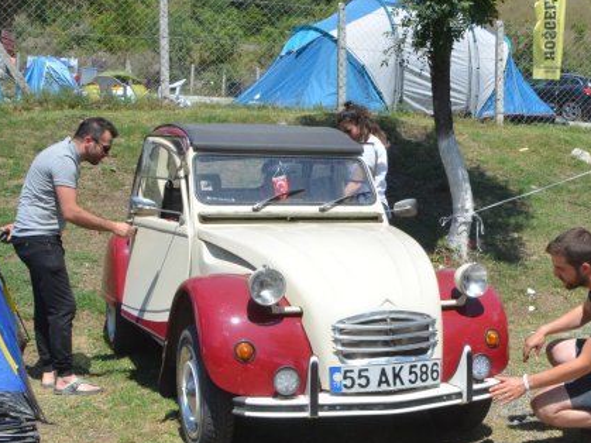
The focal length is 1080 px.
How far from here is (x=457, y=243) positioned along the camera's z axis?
35.8ft

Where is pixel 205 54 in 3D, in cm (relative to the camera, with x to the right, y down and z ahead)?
(-136, -254, 1667)

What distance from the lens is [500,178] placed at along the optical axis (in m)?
13.2

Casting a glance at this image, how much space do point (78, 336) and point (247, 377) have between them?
388 cm

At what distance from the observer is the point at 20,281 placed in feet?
31.9

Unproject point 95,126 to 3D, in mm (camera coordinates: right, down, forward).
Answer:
(-1288, -618, 7194)

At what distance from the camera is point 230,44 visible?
16.6m

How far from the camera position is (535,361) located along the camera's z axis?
7952 millimetres

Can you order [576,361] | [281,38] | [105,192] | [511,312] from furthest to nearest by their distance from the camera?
[281,38] → [105,192] → [511,312] → [576,361]

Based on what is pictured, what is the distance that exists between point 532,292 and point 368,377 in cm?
522

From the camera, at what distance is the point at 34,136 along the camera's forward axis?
12675 millimetres

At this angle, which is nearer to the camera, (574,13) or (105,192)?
(105,192)

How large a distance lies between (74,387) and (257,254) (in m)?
1.95

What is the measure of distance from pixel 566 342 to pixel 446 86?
5.55 meters

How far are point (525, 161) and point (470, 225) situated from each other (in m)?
3.23

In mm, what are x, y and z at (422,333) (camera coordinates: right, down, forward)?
(654, 580, 5524)

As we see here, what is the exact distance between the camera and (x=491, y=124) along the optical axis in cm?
1565

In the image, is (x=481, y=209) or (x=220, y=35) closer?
(x=481, y=209)

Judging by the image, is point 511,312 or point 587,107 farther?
point 587,107

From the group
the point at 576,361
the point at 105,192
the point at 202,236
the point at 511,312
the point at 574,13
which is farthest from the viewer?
the point at 574,13

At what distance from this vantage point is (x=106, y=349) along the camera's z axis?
28.2 feet

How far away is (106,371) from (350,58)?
10859 mm

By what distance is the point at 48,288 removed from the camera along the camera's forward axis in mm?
7118
